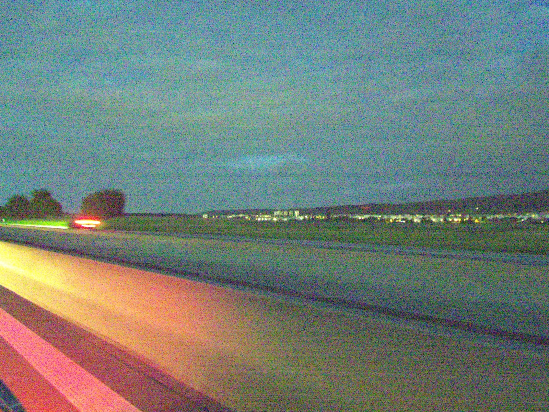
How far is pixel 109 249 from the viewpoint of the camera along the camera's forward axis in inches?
427

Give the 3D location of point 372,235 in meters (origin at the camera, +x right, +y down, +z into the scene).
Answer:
(7.17, 2.08, 25.65)

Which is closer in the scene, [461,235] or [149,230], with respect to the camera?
[461,235]

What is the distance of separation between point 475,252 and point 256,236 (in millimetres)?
16442

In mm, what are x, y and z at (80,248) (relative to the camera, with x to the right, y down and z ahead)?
(-7072, 1506, 12154)

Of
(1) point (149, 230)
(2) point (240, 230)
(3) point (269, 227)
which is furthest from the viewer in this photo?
(1) point (149, 230)

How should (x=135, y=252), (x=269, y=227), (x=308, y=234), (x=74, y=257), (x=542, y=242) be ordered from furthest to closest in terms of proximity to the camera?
(x=269, y=227) → (x=308, y=234) → (x=542, y=242) → (x=74, y=257) → (x=135, y=252)

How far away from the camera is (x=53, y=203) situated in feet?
243

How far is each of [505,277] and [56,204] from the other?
87.1 m

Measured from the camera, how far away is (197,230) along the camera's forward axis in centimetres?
3416

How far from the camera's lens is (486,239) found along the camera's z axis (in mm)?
22093

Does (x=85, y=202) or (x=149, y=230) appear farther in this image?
(x=85, y=202)

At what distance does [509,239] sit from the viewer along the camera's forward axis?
20.4 metres

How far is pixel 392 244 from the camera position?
21.1 metres

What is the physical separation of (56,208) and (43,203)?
19.2 ft

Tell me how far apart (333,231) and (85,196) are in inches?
2005

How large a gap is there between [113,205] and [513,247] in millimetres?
52777

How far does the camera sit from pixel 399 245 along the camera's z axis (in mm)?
20711

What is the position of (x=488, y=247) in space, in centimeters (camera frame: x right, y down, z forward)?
(1095, 204, 1811)

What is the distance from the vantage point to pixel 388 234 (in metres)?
24.3

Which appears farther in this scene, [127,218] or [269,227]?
[127,218]

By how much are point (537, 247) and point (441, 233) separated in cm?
568

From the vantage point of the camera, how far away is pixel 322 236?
25.4 meters
